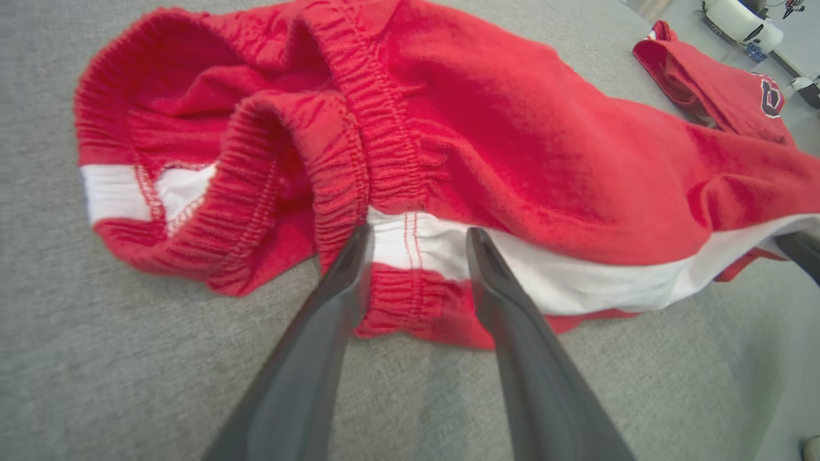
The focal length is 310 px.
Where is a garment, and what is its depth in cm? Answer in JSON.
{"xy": [305, 117], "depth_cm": 8.4}
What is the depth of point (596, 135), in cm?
10.5
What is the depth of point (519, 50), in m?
0.107
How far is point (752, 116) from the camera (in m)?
0.257
